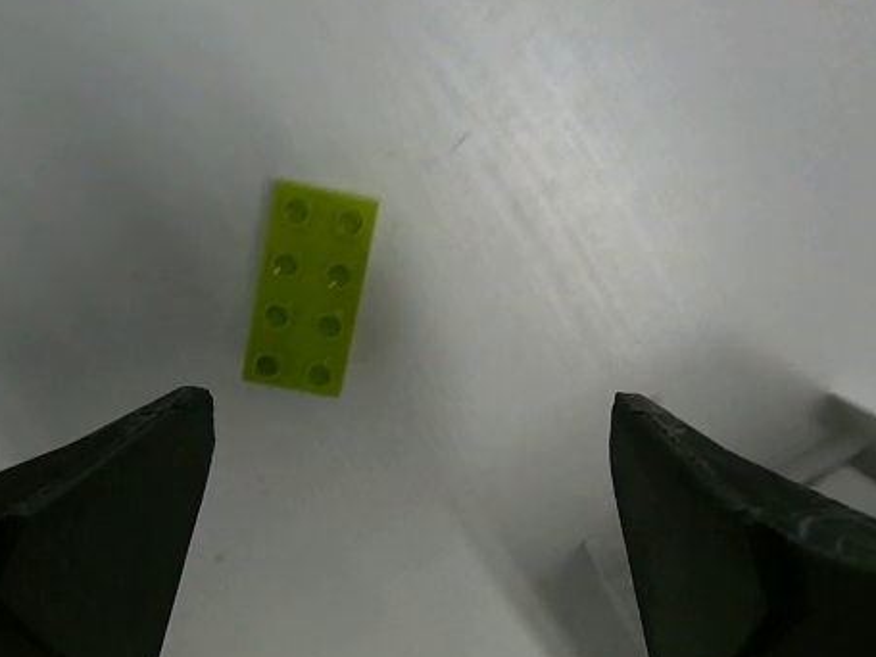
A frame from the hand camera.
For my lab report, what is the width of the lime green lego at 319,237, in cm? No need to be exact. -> It measures about 3 cm.
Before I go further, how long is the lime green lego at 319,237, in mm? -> It's about 63 mm long.
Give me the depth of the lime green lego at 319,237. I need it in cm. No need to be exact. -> Depth: 23 cm.
